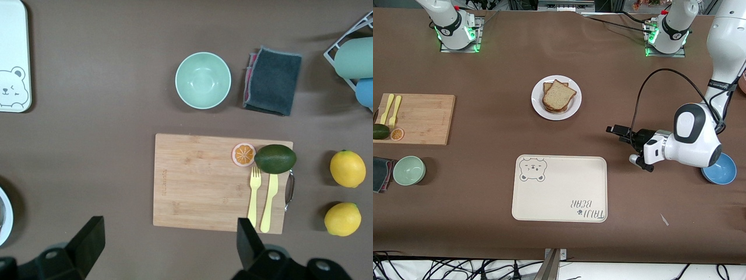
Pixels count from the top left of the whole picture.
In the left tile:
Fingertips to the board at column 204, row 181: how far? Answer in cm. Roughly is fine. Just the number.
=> 40
